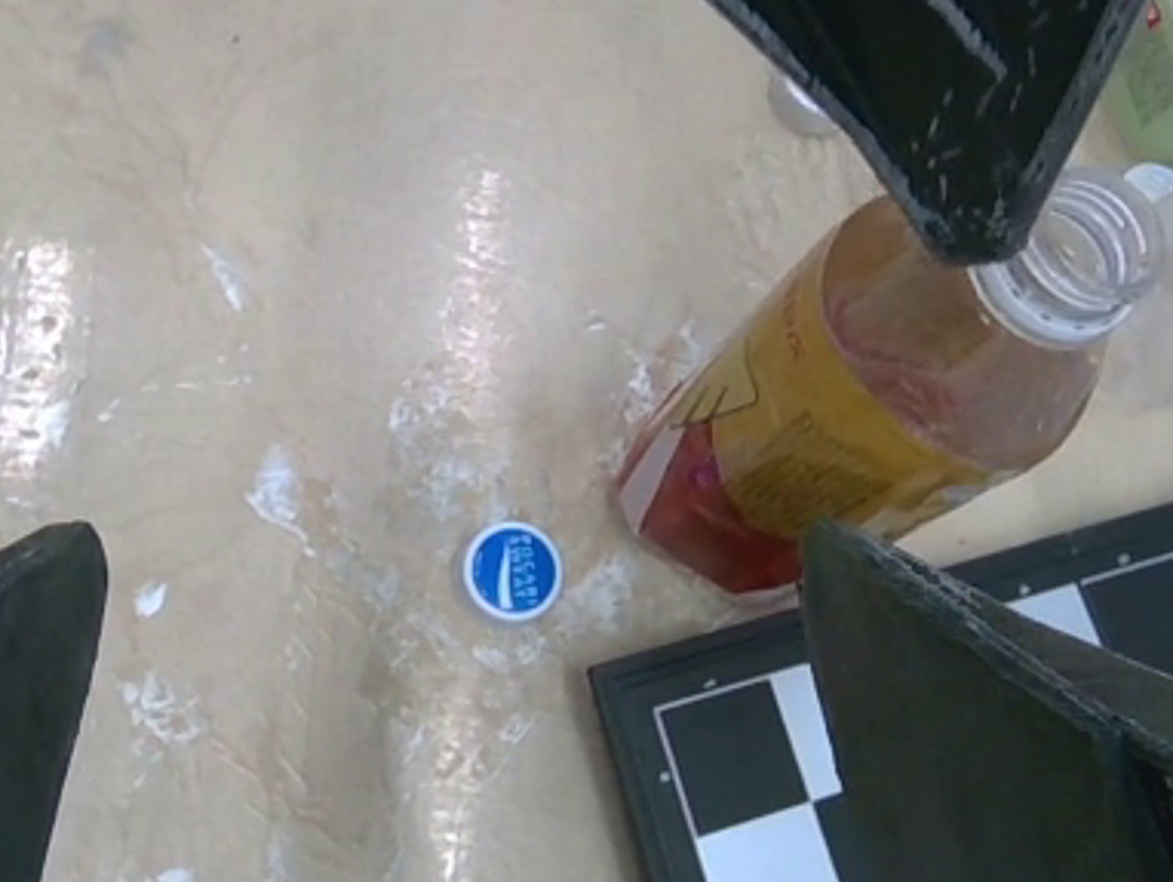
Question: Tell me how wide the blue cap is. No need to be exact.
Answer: Best guess: 28 millimetres.

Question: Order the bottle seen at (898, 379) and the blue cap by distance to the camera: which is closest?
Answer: The bottle, by the look of it.

